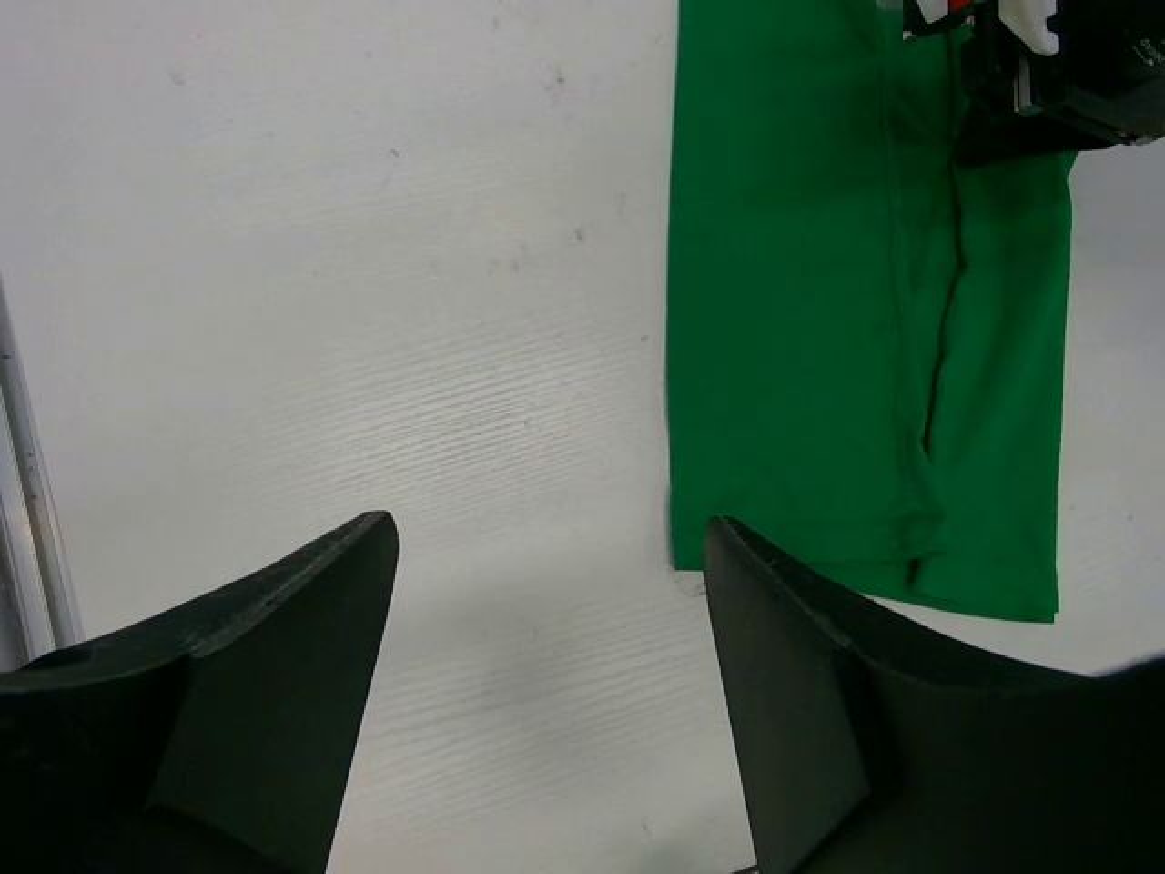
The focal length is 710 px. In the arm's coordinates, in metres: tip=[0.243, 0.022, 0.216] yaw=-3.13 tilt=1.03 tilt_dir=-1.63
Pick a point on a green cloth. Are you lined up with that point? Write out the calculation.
Green cloth: at (867, 290)
Going straight down, the gripper lands at: (516, 539)
Offset right in the picture: about 0.184 m
Offset up in the picture: about 0.131 m
Picture right, in the arm's axes = (cos(yaw), sin(yaw)) = (cos(-3.13), sin(-3.13)) = (-1.000, -0.012)
Picture up, in the arm's axes = (-sin(yaw), cos(yaw)) = (0.012, -1.000)
Move = offset right * picture right + offset up * picture up = 0.184 * (-1.000, -0.012) + 0.131 * (0.012, -1.000) = (-0.182, -0.133) m
New position = tip + move = (0.243, 0.022) + (-0.182, -0.133) = (0.061, -0.111) m
Distance to move = sqrt((-0.182)^2 + (-0.133)^2) = 0.225 m
Lined up (within 0.02 m)? 0.225 >= 0.02, so no
